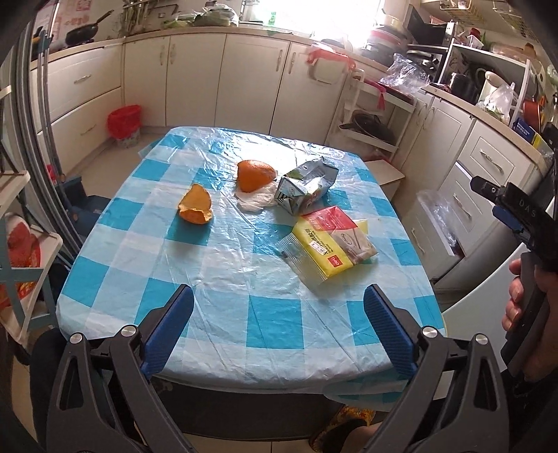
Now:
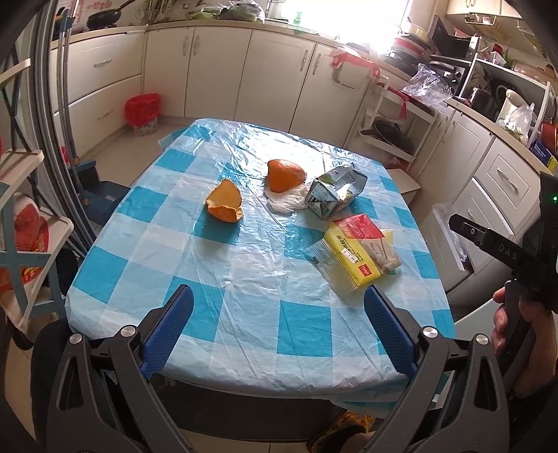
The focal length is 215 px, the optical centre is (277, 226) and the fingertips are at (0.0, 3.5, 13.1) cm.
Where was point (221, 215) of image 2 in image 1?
[190, 218]
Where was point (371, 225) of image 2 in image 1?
[343, 216]
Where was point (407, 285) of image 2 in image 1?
[384, 274]
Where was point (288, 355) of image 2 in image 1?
[258, 348]
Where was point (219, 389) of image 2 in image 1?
[202, 385]
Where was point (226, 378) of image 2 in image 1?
[198, 371]
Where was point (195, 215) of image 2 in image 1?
[169, 220]
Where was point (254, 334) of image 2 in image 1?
[223, 328]
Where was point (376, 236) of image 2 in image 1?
[348, 226]
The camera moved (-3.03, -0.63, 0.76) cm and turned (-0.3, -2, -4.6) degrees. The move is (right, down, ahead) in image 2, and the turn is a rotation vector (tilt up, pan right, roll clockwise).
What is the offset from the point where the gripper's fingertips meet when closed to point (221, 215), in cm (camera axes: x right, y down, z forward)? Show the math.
In image 1: (190, 218)
Lens distortion: too large to triangulate
Depth by eye ≈ 24.5 cm
Right of the camera = (x - centre x) · depth / focal length = (221 - 277) · 24.5 / 215 = -6.4 cm
Down from the camera = (y - centre y) · depth / focal length = (215 - 226) · 24.5 / 215 = -1.3 cm
Offset = (right, down, depth) - fingertips = (-6.4, -1.3, 24.5) - (0.0, 3.5, 13.1) = (-6.4, -4.8, 11.4) cm
If I closed now, would that point be between the fingertips? no
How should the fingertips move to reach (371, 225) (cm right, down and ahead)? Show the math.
In image 1: (343, 216)
Lens distortion: too large to triangulate
Depth by eye ≈ 30.3 cm
Right of the camera ≈ 14.2 cm
Down from the camera ≈ -0.2 cm
Offset = (right, down, depth) - fingertips = (14.2, -0.2, 30.3) - (0.0, 3.5, 13.1) = (14.2, -3.7, 17.2) cm
If I closed now, would that point be between the fingertips? no
